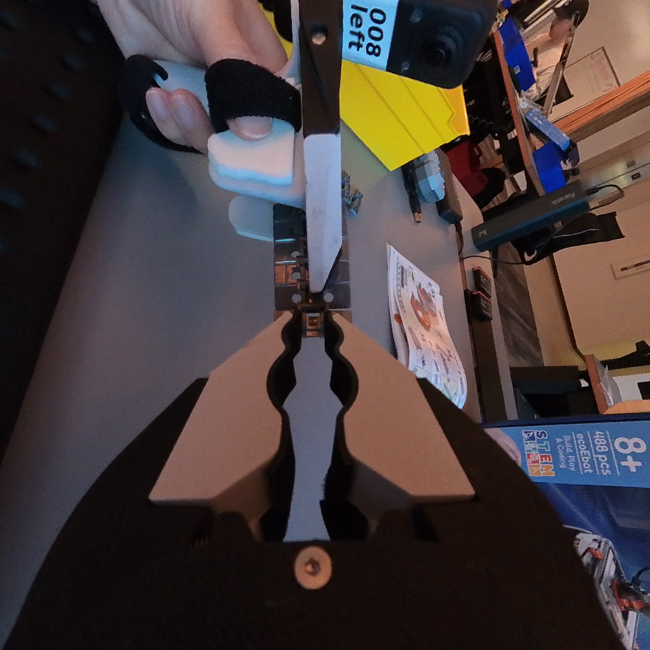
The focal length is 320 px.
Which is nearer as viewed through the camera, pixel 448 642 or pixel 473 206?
pixel 448 642

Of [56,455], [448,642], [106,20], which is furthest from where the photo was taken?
[106,20]

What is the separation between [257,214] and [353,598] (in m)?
0.176

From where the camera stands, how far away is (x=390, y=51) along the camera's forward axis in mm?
197

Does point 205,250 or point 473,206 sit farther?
point 473,206

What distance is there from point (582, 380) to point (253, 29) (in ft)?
7.380

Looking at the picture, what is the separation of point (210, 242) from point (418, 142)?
0.317m

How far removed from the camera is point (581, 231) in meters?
2.603

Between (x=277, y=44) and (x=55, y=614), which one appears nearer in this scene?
(x=55, y=614)

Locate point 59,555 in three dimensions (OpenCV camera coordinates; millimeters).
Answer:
(-45, 39, 52)

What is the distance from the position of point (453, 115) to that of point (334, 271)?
0.327 metres

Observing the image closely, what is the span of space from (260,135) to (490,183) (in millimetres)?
3369

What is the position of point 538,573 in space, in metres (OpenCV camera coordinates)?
(0.035, 0.041, 0.051)

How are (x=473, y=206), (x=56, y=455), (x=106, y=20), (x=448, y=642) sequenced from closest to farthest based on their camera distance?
1. (x=448, y=642)
2. (x=56, y=455)
3. (x=106, y=20)
4. (x=473, y=206)

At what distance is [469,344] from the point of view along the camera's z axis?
1.676 ft

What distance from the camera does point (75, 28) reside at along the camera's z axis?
0.170 metres

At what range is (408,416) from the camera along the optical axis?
0.266 feet

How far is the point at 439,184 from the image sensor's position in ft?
1.574

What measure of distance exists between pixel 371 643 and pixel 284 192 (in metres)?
0.147

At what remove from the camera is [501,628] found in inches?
1.67

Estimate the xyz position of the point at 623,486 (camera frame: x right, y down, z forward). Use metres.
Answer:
(0.274, 0.149, 0.296)

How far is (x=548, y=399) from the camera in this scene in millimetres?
1558

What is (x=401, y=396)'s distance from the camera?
0.288ft
